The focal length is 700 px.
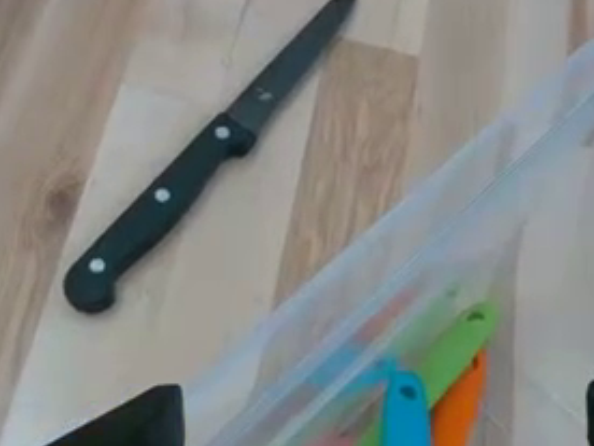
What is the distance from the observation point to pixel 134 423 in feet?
0.287

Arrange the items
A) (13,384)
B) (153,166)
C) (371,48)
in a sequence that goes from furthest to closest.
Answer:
1. (371,48)
2. (153,166)
3. (13,384)

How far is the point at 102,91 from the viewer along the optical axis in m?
0.329

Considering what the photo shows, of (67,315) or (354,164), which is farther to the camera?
(354,164)

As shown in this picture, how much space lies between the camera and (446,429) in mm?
263

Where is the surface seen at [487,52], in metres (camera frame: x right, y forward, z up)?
(0.099, 0.368, 0.087)

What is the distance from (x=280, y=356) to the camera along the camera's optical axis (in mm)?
283

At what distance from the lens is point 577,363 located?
298 mm

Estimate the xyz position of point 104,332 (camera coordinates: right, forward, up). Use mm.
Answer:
(-76, 279, -44)

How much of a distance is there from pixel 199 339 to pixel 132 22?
161 mm

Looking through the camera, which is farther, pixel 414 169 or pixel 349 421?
pixel 414 169

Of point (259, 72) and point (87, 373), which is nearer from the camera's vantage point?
point (87, 373)

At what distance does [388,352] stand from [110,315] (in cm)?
11.4

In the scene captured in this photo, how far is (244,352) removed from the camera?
282 mm

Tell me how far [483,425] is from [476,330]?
0.041 metres

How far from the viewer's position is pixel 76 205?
30.2cm

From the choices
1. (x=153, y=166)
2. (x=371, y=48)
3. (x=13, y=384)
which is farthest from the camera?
(x=371, y=48)

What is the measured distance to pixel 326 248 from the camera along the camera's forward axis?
1.008 ft

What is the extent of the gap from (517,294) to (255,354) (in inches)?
4.79

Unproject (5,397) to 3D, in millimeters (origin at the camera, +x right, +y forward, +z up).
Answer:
(-110, 264, -66)

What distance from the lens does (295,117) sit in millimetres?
335

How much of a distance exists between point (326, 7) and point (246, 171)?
10.2 cm

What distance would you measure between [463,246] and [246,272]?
0.327ft
